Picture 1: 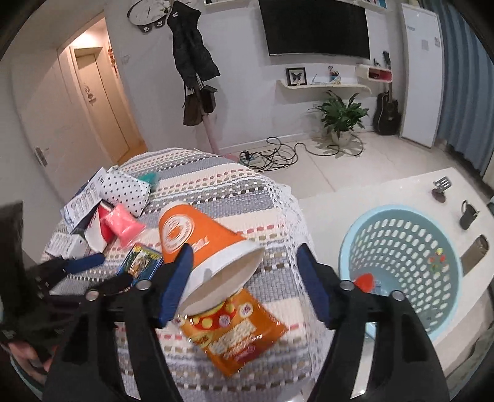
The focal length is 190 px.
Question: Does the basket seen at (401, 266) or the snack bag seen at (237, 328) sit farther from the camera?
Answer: I think the basket.

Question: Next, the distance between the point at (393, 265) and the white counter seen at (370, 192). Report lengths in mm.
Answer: About 388 mm, straight-line.

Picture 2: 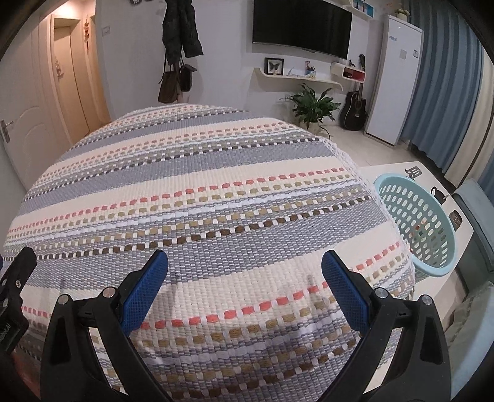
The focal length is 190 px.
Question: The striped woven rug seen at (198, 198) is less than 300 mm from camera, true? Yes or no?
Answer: Yes

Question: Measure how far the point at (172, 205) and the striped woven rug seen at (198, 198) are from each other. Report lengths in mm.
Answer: Straight line: 27 mm.

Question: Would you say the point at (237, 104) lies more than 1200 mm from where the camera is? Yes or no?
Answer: Yes

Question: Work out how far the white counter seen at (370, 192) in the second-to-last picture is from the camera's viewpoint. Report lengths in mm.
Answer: It's roughly 658 mm from the lens.

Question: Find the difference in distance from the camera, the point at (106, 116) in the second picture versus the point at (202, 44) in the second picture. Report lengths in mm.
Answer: Estimated 1135 mm.

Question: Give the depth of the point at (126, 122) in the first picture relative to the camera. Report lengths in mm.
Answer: That's 2690 mm.

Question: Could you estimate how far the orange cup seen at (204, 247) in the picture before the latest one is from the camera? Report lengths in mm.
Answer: 165 mm.

